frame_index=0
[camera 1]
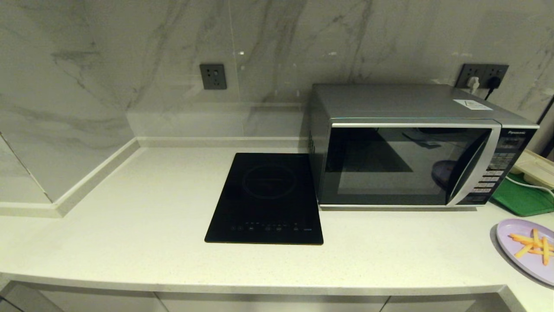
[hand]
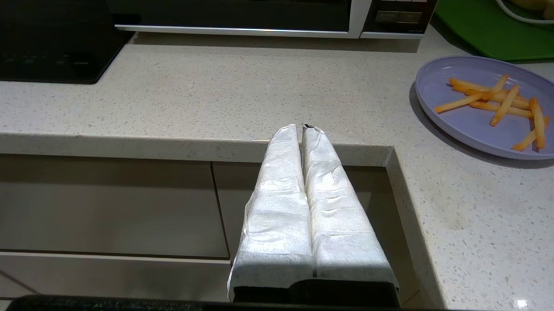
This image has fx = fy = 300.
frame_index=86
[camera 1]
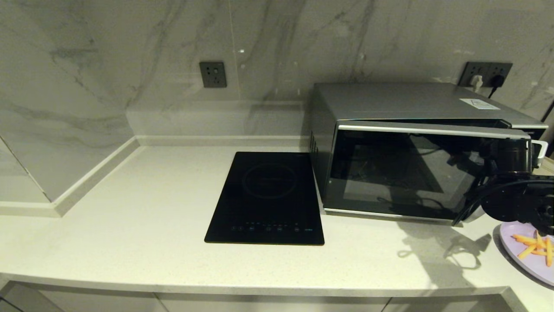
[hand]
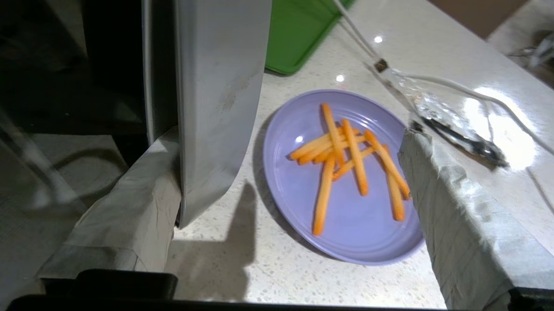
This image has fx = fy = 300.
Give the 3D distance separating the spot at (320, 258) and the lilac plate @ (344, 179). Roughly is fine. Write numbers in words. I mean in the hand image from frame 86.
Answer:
Nine centimetres.
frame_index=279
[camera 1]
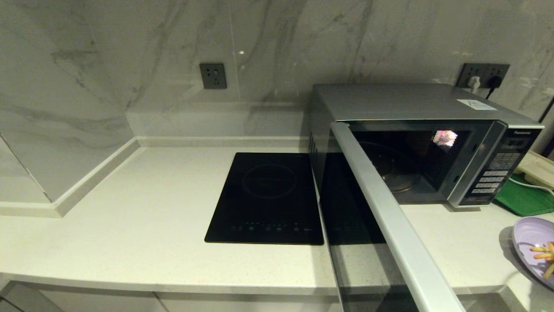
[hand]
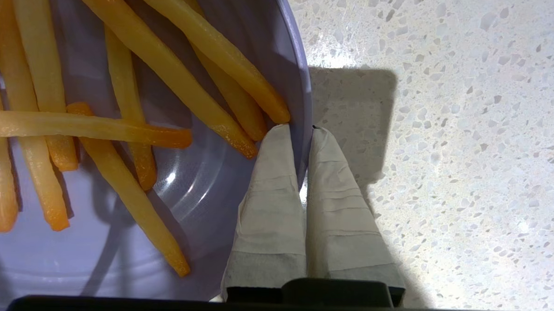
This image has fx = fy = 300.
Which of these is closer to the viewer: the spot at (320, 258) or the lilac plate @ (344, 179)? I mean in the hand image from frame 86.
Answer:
The spot at (320, 258).
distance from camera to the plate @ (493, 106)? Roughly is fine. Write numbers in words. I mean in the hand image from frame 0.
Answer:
Thirty-eight centimetres.
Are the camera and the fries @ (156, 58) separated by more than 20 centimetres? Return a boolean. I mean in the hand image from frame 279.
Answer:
False
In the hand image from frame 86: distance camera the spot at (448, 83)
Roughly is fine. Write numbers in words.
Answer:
Forty-six centimetres.
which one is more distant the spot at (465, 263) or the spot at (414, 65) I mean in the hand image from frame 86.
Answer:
The spot at (414, 65).
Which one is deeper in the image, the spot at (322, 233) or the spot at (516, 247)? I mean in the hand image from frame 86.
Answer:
The spot at (322, 233).
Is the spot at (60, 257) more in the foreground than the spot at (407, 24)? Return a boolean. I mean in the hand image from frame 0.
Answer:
False
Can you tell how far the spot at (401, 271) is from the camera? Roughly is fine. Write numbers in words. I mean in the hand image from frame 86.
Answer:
Thirty centimetres.
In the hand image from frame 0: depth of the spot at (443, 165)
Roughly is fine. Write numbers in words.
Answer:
Thirty-three centimetres.
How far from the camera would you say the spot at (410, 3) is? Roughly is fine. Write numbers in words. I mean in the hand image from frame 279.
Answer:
Eleven centimetres.
